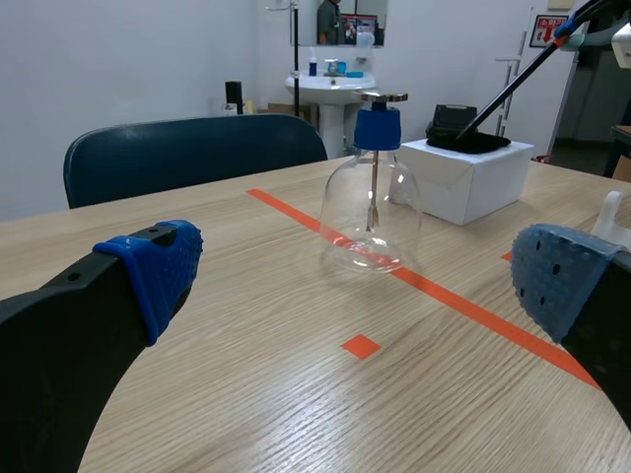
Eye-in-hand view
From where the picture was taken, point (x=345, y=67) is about 2.49 m away.
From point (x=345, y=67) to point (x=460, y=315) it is 2.49 m.
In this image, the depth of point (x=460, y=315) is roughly 0.31 m.
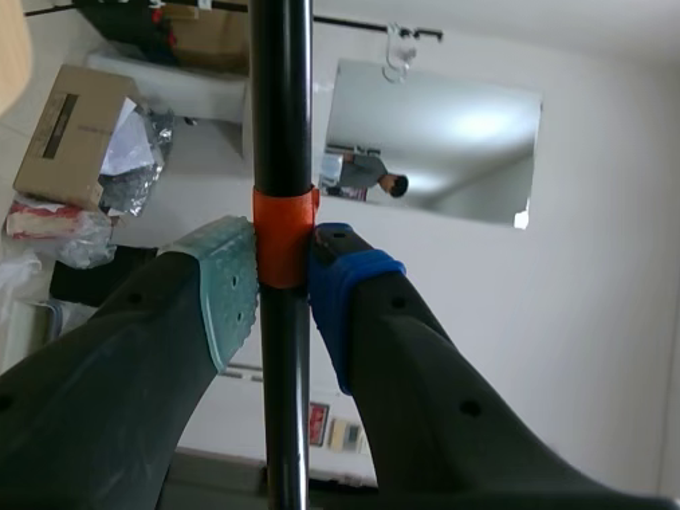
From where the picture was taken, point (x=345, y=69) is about 2.28 m away.
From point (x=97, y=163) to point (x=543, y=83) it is 1.85 m.
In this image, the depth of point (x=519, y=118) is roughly 2.28 m.
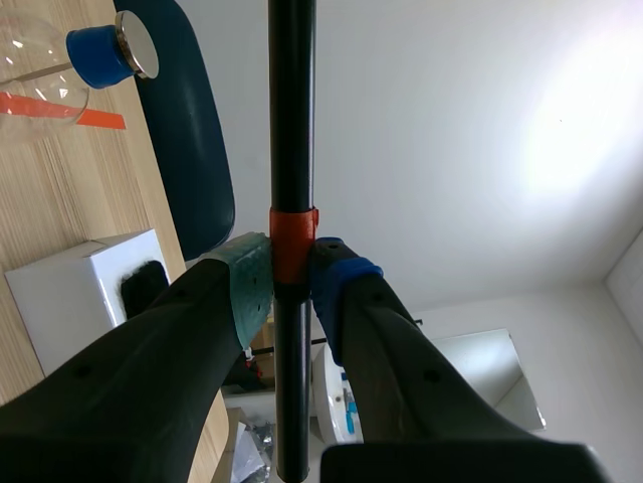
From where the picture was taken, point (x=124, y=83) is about 0.55 m away.
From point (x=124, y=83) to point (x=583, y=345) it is 2.71 m.
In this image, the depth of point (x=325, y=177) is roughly 1.62 m.
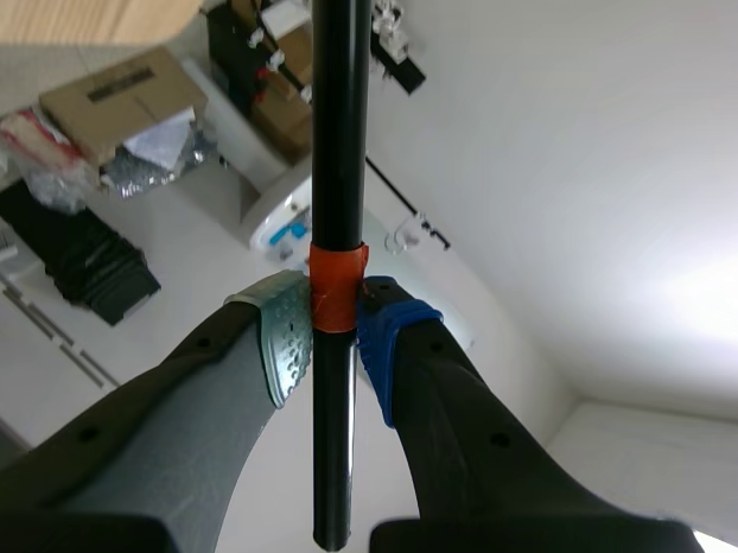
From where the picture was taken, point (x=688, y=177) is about 1.22 m away.
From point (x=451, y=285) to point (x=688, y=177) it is 1.34 m.
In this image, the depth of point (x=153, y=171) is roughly 1.79 m.
